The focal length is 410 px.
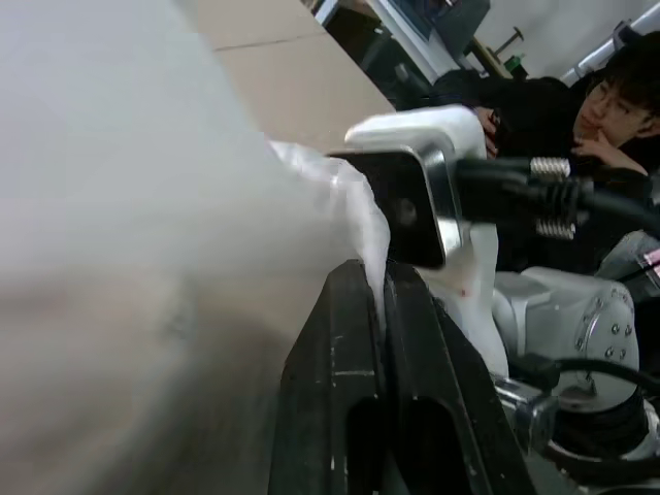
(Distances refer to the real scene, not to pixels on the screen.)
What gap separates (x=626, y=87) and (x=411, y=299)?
3.697ft

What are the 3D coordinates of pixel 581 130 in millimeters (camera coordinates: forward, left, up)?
(963, -601, 287)

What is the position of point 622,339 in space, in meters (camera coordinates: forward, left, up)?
(0.225, -0.164, -0.050)

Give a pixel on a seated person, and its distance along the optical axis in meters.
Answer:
(578,114), 0.968 meters

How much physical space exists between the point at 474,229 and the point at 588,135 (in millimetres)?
1035

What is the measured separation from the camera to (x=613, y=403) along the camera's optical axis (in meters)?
0.223

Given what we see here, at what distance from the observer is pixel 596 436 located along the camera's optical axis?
22.5cm

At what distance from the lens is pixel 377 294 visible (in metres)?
0.077

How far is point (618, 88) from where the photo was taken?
91.7 centimetres

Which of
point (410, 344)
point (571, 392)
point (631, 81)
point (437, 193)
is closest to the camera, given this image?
point (410, 344)

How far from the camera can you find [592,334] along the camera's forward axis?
0.224m

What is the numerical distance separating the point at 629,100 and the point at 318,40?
0.787m

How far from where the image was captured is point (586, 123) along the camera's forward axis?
95.5 centimetres

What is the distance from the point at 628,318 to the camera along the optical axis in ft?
0.758

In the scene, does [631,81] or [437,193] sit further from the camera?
[631,81]

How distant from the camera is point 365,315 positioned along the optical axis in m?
0.069

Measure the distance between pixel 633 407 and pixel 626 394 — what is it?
10 mm

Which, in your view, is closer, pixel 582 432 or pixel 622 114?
pixel 582 432
